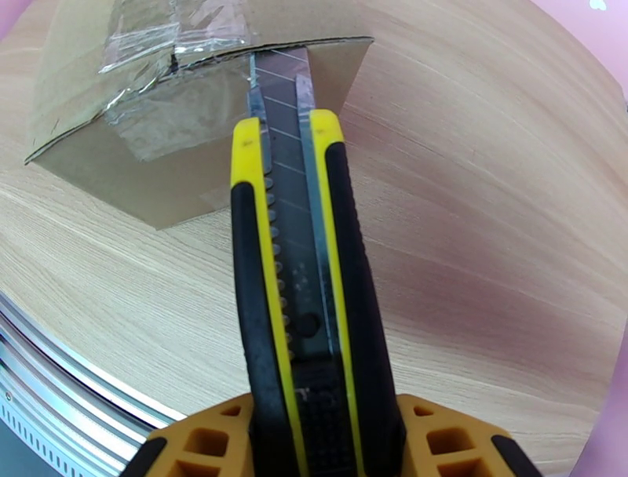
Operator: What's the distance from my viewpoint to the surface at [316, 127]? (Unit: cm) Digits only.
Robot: 7.8
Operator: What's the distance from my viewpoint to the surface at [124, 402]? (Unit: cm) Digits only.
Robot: 21.5
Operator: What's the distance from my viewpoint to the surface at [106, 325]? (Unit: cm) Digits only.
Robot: 21.9
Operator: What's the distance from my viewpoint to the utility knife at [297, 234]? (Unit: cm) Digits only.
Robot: 7.5
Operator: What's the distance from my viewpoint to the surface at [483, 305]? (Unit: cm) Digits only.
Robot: 26.5
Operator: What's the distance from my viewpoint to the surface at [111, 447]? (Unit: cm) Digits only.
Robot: 20.5
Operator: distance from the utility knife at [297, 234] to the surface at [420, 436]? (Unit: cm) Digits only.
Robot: 5.6
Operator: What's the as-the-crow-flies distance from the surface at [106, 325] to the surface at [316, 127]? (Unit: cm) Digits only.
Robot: 24.6
